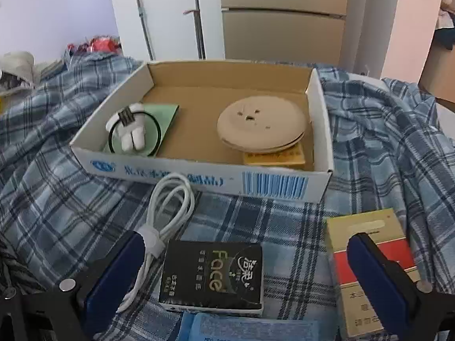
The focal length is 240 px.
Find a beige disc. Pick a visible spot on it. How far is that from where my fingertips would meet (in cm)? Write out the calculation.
Where the fingertips would meet: pixel (245, 230), depth ≈ 12.9 cm
Beige disc: pixel (260, 125), depth ≈ 21.3 cm
Ahead = object depth − fingertip depth = 21.3 − 12.9 = 8.4 cm
Right of the fingertips ≈ 1.4 cm
Down from the fingertips ≈ -7.0 cm
Straight-line distance = √(ahead² + right² + down²) = √(8.4² + 1.4² + (-7.0)²) = 11.0 cm
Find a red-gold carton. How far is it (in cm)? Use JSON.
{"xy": [359, 223], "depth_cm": 15.6}
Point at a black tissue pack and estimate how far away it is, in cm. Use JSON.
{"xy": [212, 274], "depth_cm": 13.8}
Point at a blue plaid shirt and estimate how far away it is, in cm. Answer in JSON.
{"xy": [47, 200], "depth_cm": 19.2}
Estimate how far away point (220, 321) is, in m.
0.12
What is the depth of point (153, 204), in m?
0.18
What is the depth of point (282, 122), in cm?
21.3
